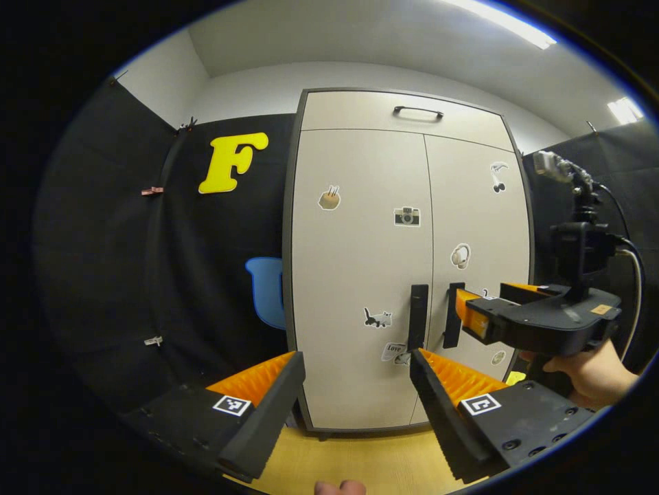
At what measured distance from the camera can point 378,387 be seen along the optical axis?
0.363 metres

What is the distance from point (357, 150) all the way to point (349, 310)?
334 millimetres

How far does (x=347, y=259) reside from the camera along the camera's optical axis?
0.372 meters

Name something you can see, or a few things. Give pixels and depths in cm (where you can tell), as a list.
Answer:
- tall beige shoe cabinet (357, 275): 37.0 cm
- pale wood floor (364, 461)

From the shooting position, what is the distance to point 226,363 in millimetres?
749

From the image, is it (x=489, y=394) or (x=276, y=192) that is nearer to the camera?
(x=489, y=394)

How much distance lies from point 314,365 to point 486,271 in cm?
40.0

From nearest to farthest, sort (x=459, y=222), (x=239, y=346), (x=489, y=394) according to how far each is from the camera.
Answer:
(x=489, y=394) → (x=459, y=222) → (x=239, y=346)

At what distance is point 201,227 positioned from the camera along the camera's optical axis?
0.758 meters

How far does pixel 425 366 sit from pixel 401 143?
0.424 meters

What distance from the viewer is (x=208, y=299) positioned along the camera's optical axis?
0.749 meters

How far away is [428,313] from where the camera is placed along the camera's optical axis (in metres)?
0.359

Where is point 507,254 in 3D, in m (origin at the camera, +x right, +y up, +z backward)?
(0.367, -0.014, -0.346)

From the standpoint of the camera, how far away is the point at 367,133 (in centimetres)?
37.9

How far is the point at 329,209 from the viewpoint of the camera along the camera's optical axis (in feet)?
1.236

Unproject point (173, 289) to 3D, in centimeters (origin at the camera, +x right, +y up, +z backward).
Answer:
(-64.2, -18.7, -71.1)

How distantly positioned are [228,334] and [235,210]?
553 millimetres

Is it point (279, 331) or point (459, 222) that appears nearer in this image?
point (459, 222)
